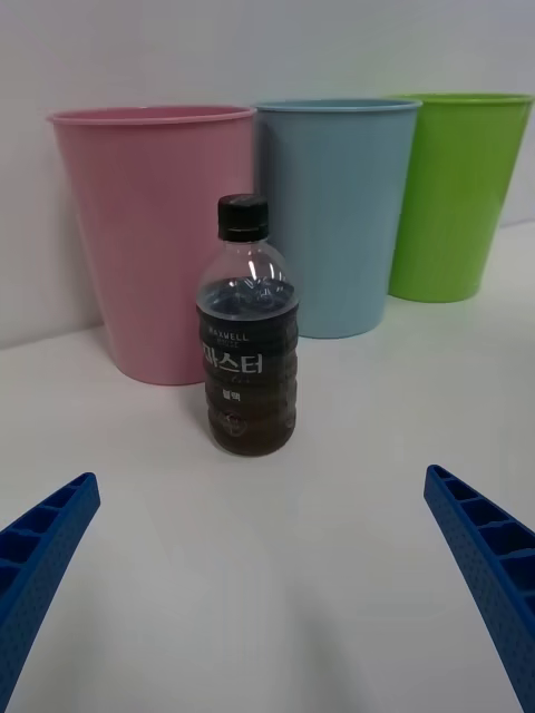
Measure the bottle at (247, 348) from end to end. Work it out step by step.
Real span: about 18.4 cm
Opposite edges: (247, 195), (247, 456)
Span in pixels = 456 - 195 = 261 px
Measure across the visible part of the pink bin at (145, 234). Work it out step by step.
Real span: about 26.5 cm
Opposite edges: (151, 107), (156, 384)
Span in pixels = sqrt((156 - 151)^2 + (384 - 107)^2) = 277 px
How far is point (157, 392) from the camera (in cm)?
40.4
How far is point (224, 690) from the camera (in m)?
0.197
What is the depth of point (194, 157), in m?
0.306
